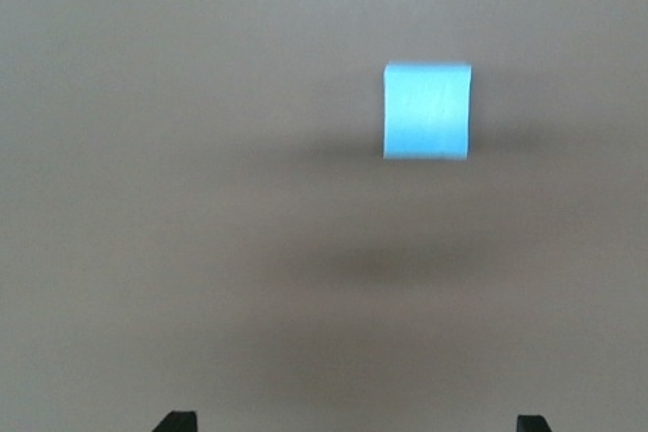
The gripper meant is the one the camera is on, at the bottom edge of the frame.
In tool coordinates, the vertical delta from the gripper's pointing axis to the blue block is 0.133 m up.
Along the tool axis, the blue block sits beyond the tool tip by 0.247 m.
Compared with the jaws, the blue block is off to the right.
